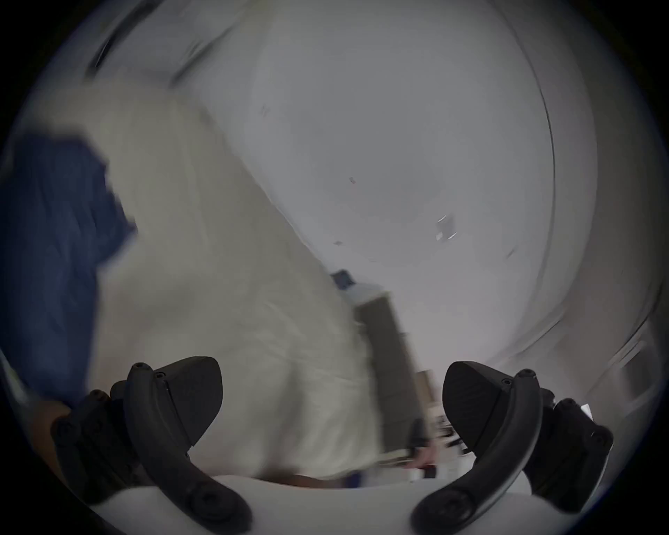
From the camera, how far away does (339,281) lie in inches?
63.39

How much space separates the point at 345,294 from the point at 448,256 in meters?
0.967

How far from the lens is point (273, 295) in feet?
2.139

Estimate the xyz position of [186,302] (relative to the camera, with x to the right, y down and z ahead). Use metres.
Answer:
(-0.291, 0.068, 0.313)

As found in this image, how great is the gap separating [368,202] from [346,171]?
0.811 ft

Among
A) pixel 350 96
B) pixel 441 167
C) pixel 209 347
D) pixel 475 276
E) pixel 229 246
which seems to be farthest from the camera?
pixel 475 276

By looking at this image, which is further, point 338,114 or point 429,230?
point 429,230

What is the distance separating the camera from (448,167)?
1.067 m

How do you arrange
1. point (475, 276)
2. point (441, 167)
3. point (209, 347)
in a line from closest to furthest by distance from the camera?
point (209, 347) < point (441, 167) < point (475, 276)

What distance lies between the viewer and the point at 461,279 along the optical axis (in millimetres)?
1736

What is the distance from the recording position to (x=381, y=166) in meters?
1.068

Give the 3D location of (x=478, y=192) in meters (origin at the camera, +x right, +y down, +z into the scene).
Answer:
(1.095, -0.575, 1.174)

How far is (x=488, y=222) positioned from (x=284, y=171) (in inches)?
64.70

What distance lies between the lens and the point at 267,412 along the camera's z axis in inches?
15.72

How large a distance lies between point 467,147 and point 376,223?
864 mm

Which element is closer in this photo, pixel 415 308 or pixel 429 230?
pixel 429 230

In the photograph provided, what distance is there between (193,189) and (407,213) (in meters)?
1.239

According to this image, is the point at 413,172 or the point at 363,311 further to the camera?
the point at 363,311

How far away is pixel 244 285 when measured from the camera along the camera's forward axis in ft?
1.699

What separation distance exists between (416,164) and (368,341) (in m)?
1.190

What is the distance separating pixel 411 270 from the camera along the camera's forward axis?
160.2 centimetres

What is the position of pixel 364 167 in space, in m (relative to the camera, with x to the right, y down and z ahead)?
(0.174, -0.599, 1.068)

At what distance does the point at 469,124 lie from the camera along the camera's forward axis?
0.866 meters
